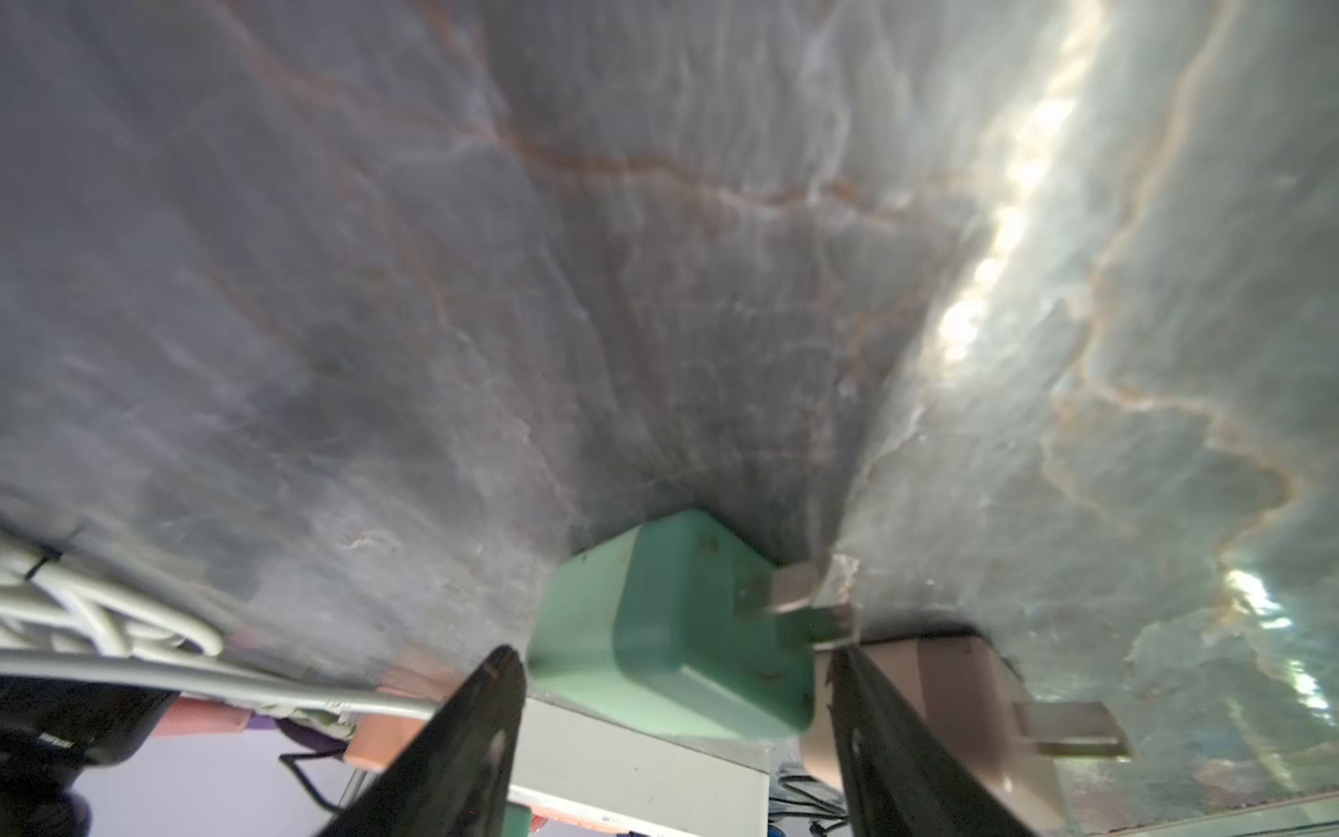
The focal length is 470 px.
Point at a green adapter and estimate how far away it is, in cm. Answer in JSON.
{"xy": [657, 643], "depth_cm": 7.6}
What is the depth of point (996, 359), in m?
0.057
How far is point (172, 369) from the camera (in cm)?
8.9
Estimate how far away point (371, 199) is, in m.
0.058
